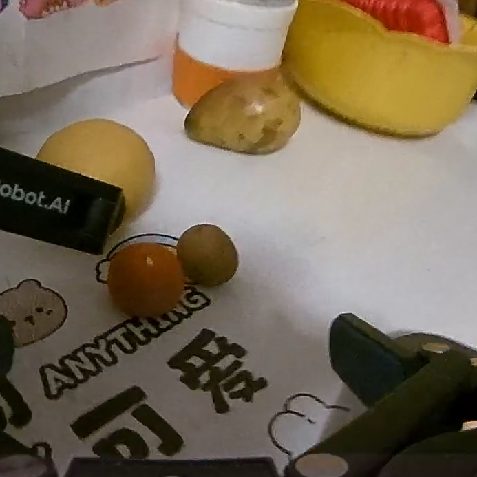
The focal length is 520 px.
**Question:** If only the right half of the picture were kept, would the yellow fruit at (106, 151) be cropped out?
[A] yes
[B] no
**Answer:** A

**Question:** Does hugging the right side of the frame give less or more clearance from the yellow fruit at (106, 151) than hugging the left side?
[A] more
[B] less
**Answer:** A

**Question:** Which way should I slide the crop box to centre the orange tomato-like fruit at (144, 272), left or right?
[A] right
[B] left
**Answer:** B

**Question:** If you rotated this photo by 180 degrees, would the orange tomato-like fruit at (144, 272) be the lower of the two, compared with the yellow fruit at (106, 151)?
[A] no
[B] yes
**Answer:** A

